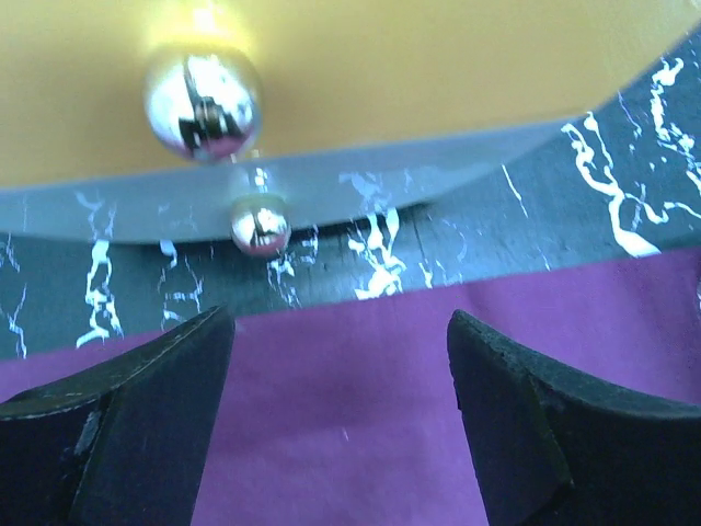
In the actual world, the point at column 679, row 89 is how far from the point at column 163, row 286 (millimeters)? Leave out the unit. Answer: 300
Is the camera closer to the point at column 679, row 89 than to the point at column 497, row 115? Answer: No
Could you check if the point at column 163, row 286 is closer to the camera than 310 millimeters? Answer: Yes
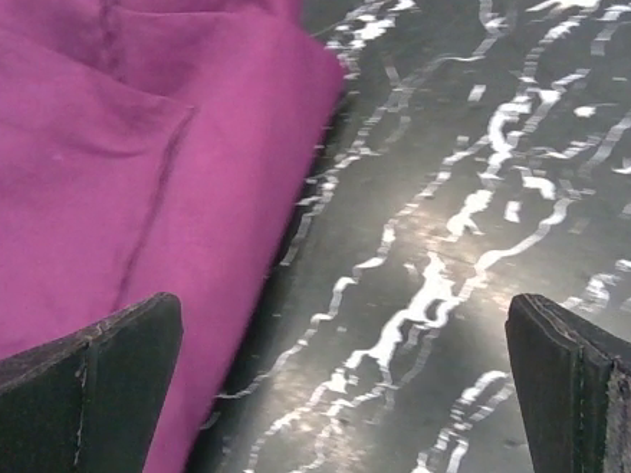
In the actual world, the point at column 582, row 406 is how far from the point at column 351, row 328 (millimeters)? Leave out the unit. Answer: 215
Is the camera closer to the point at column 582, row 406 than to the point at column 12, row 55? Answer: Yes
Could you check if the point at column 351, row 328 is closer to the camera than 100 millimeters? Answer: No
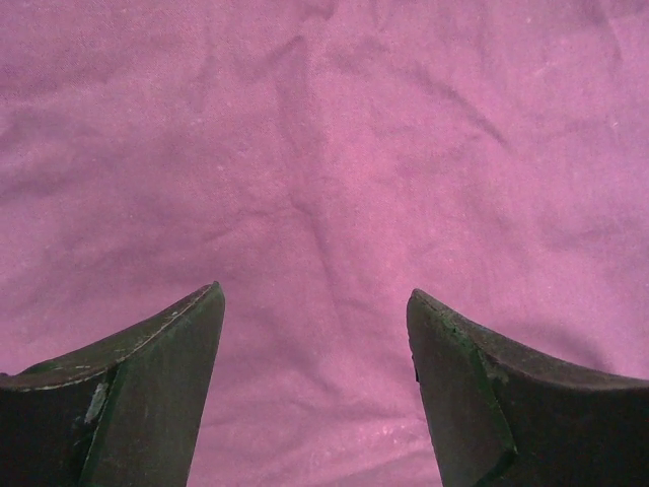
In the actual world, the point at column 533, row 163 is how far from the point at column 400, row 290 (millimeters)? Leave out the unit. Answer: 101
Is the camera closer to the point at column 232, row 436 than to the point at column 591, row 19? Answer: No
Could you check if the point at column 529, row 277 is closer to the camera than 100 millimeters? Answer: No
